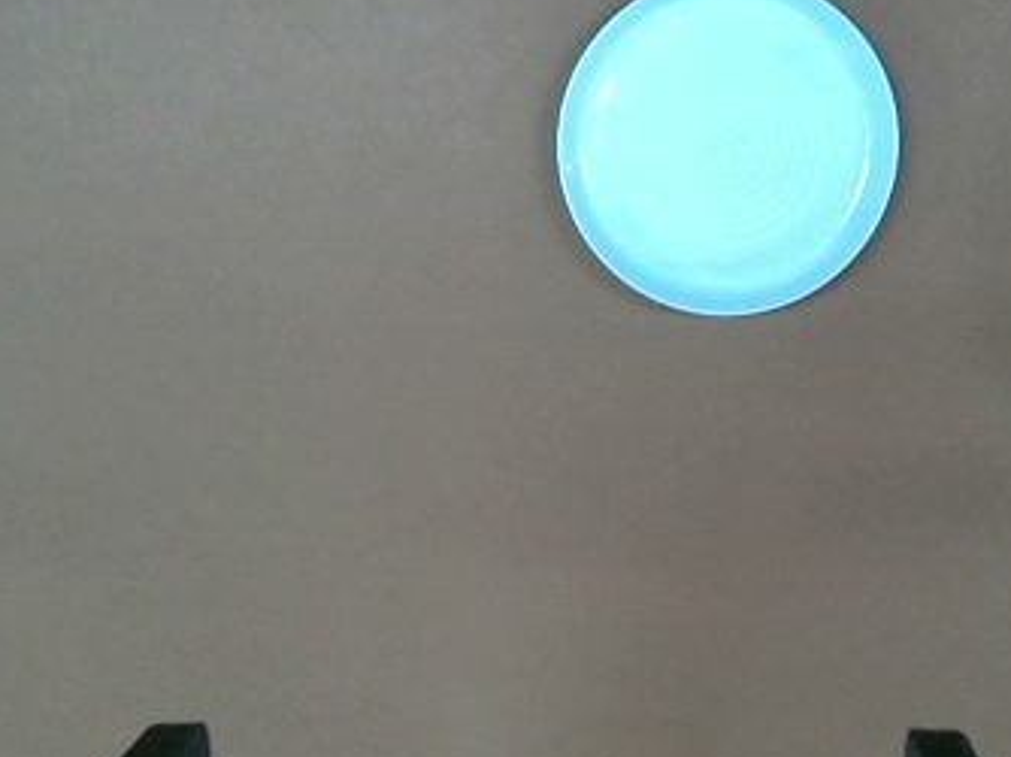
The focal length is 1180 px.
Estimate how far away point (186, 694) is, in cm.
73.1
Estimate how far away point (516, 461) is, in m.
0.696
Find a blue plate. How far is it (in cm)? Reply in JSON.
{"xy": [731, 110], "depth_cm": 64.8}
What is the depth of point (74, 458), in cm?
70.8
